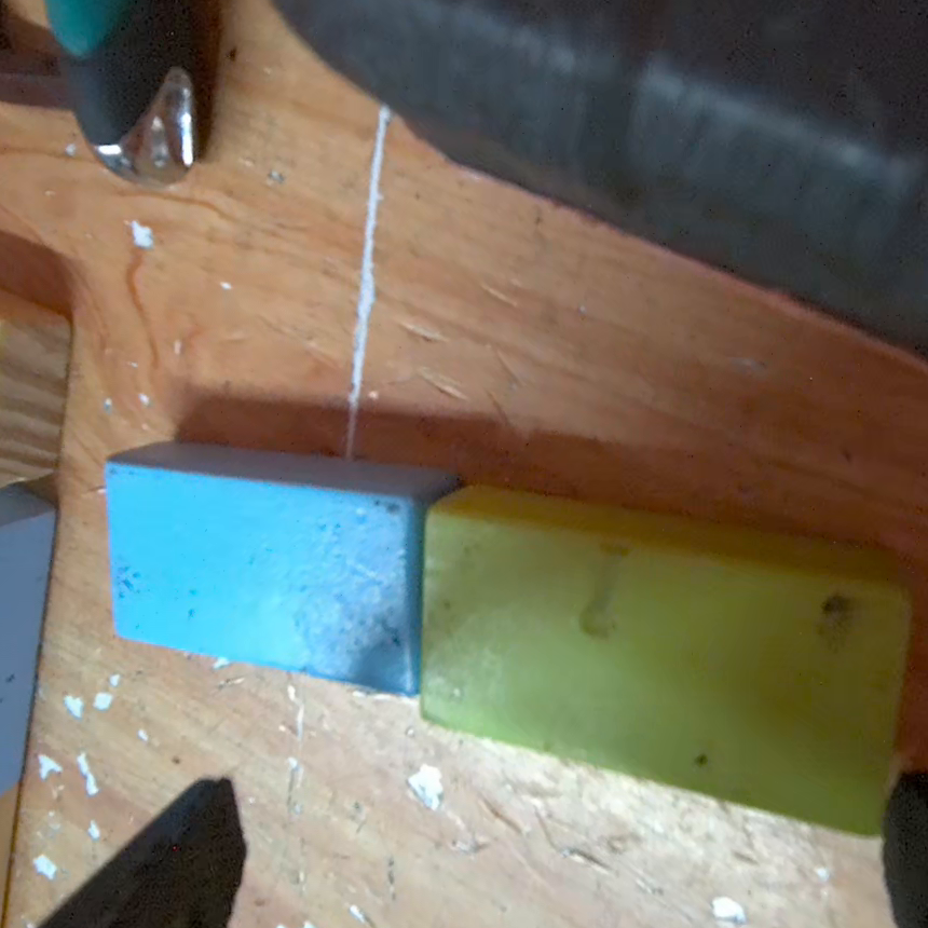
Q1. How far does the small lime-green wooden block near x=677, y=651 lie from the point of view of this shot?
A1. Maybe 9.2 centimeters.

